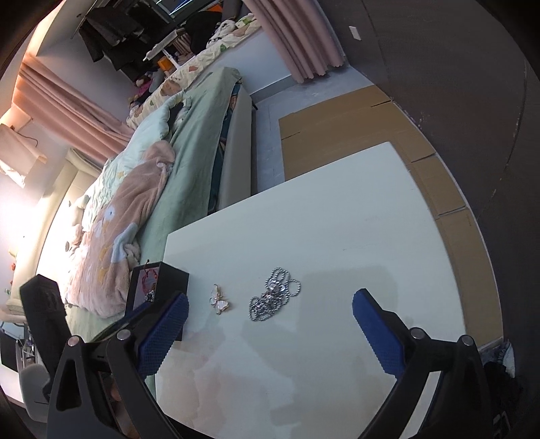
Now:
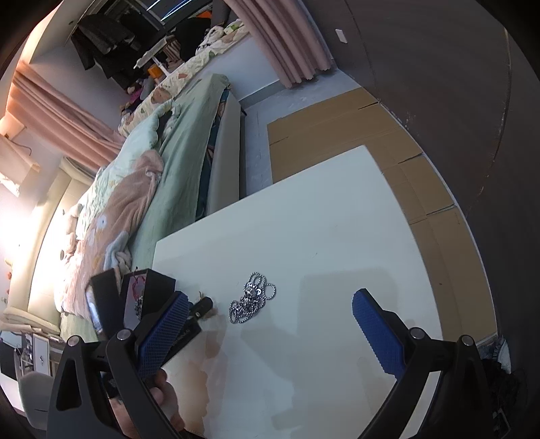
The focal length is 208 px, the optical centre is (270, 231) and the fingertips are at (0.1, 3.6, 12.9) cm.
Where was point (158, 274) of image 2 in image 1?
[171, 267]
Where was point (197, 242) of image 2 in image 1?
[213, 235]
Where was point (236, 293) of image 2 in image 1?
[257, 289]
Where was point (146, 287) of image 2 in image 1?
[158, 281]
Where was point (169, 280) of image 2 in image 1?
[182, 274]
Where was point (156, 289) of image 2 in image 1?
[167, 283]
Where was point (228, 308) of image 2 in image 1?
[248, 304]
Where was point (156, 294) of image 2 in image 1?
[167, 288]
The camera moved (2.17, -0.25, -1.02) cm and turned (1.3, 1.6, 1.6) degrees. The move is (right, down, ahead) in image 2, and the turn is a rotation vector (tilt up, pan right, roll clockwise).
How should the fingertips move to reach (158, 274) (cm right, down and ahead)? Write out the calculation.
Same point in image 1: (171, 267)
Lens distortion: too large to triangulate
Estimated depth: about 30.0 cm
Right of the camera: about -18.3 cm
Down from the camera: about 7.0 cm
Offset = (right, down, depth) - fingertips = (-18.3, 7.0, 30.0) - (0.1, 3.6, 12.9) = (-18.4, 3.4, 17.1) cm
Between the fingers? no
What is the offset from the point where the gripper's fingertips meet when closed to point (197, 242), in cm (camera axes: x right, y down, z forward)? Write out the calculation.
Same point in image 1: (213, 235)
Lens distortion: too large to triangulate
Estimated depth: about 34.1 cm
Right of the camera: about -12.4 cm
Down from the camera: about 2.0 cm
Offset = (right, down, depth) - fingertips = (-12.4, 2.0, 34.1) - (0.1, 3.6, 12.9) = (-12.5, -1.6, 21.2) cm
Between the fingers? no
